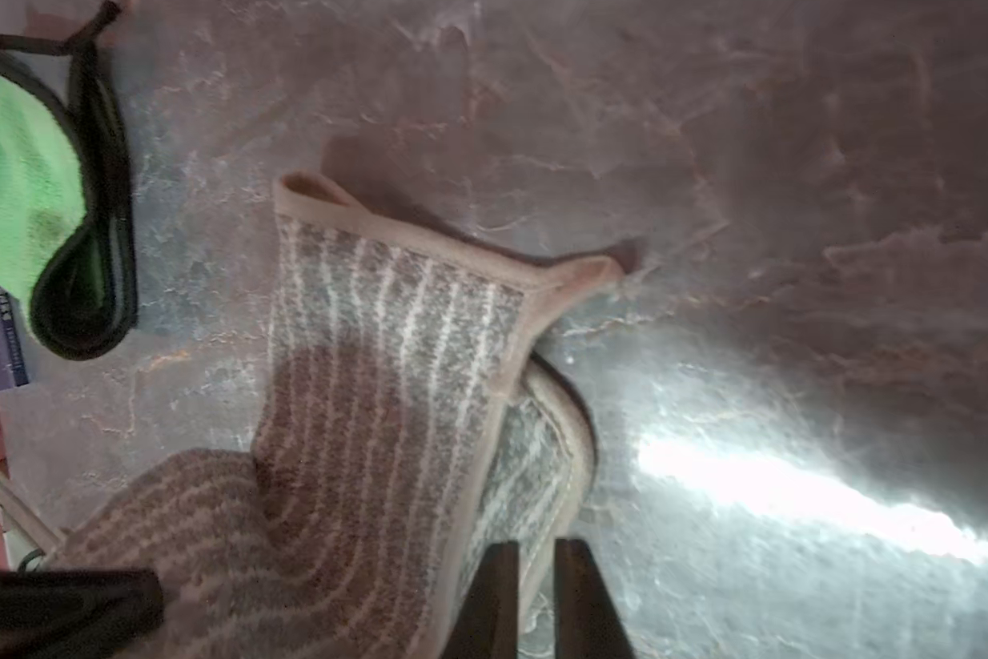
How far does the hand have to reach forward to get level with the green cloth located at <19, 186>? 24.5 centimetres
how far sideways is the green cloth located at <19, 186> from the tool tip left by 30.9 centimetres
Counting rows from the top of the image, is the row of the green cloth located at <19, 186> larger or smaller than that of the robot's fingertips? smaller
